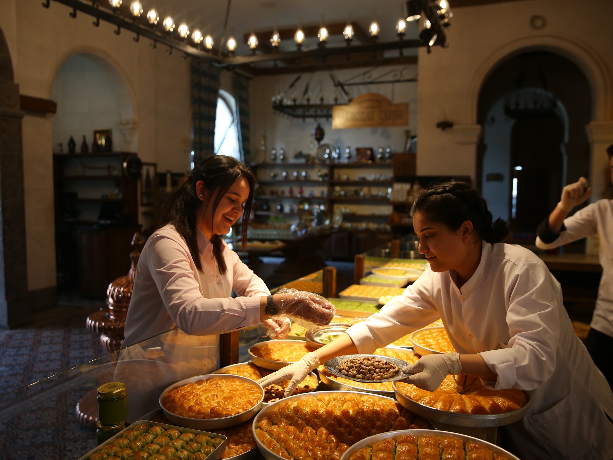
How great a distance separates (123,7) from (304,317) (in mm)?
7449

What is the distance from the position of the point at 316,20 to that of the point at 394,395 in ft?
26.6

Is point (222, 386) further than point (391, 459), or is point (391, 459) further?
point (222, 386)

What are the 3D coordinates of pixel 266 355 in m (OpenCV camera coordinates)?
(-0.17, 0.52, 1.86)

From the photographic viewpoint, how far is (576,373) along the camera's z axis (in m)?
1.55

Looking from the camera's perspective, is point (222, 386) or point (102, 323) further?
point (102, 323)

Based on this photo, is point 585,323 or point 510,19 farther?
point 510,19

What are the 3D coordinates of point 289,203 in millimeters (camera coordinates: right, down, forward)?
(-451, -689, 11835)

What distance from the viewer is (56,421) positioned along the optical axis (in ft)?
3.89

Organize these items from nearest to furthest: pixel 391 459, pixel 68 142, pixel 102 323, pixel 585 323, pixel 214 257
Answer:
pixel 391 459 → pixel 214 257 → pixel 102 323 → pixel 585 323 → pixel 68 142

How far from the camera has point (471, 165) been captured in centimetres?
724

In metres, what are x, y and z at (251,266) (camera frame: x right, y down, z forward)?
(-0.77, 0.51, 6.35)

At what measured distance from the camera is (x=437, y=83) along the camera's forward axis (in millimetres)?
7341

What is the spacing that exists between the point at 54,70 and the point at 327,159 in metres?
6.22

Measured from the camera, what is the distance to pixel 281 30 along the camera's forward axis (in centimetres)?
873

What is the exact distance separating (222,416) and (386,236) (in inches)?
361

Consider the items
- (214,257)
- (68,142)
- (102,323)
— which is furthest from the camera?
(68,142)

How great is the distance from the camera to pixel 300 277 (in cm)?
721

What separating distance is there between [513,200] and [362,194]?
5333mm

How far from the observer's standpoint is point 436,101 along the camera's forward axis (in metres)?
7.36

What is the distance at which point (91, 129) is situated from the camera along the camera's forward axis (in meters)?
8.19

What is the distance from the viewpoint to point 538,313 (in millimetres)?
1407

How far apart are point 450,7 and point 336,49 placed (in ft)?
12.3
